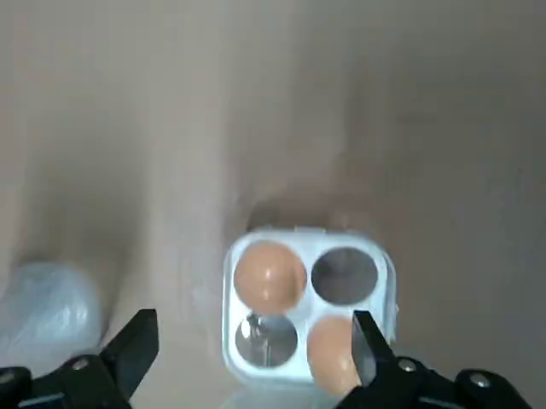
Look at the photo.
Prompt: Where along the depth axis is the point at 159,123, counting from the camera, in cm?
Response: 22.9cm from the camera.

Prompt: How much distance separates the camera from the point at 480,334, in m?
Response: Depth: 0.229m.

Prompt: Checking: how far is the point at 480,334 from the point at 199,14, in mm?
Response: Estimated: 291mm.

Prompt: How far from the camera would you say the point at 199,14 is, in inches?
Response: 8.5in, roughly.

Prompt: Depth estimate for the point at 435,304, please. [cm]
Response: Estimated at 22.9cm.

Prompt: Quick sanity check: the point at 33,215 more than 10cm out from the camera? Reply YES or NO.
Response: YES

